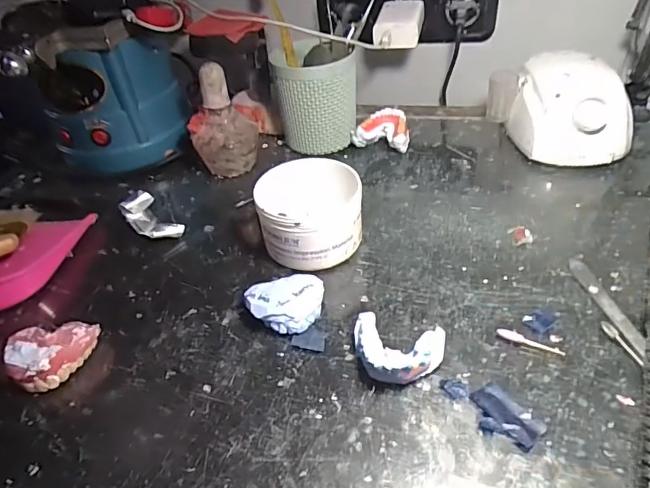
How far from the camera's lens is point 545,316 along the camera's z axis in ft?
1.159

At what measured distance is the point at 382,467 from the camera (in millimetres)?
281

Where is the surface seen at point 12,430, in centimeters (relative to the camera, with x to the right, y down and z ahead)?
(-21.2, 12.7, 32.0)

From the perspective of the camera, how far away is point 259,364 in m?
0.344

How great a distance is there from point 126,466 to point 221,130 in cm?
34.2

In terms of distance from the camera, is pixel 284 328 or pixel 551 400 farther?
pixel 284 328

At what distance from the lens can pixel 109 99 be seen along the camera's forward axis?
1.680ft

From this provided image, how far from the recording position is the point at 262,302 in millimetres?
357

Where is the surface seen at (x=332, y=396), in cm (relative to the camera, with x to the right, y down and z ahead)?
(0.5, 10.2, 31.7)

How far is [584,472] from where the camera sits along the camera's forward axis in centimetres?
26.9

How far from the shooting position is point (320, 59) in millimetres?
508

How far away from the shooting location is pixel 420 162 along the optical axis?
0.538m

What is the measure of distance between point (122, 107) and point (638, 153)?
56.2 centimetres

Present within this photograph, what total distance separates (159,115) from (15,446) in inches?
14.96

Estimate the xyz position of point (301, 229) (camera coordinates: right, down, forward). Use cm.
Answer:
(-1.9, -1.2, 37.9)

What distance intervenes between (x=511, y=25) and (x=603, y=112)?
0.182m

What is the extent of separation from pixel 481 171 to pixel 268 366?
1.042 ft

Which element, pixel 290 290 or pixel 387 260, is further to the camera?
pixel 387 260

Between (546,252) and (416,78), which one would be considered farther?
(416,78)

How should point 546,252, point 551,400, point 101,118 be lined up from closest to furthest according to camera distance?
point 551,400, point 546,252, point 101,118

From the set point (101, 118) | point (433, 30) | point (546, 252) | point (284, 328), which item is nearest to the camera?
point (284, 328)

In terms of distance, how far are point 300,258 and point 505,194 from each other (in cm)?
22.5

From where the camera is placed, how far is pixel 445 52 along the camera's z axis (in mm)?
621
